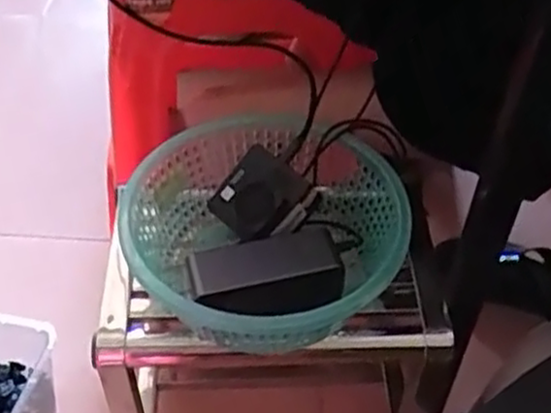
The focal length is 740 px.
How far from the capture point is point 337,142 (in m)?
0.704

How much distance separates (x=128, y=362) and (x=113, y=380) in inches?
2.22

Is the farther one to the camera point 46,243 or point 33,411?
point 46,243

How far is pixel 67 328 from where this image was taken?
3.559 feet

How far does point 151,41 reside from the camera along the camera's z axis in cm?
85.9

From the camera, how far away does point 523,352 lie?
68.0cm

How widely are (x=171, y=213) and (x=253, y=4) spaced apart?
10.84 inches

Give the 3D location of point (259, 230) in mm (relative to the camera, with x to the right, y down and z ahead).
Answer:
(-14, 21, 653)

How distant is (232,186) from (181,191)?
54 millimetres

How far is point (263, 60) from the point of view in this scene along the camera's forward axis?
0.985 m

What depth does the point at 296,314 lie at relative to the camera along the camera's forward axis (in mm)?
556

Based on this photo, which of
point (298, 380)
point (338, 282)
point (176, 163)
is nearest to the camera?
point (338, 282)

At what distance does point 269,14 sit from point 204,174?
247 mm

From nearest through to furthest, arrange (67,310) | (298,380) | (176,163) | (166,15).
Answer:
1. (176,163)
2. (166,15)
3. (298,380)
4. (67,310)

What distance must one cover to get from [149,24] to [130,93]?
163 millimetres

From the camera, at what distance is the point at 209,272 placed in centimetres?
63.2

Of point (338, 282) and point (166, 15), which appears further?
point (166, 15)

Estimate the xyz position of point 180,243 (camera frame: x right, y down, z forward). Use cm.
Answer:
(-9.2, 3.6, 71.7)

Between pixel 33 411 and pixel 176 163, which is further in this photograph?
pixel 33 411

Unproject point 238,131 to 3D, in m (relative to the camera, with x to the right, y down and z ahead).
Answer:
(-0.036, -0.072, 0.707)

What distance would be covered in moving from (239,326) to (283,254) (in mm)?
102

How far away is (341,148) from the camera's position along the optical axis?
2.317 feet

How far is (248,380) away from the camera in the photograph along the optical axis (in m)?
0.899
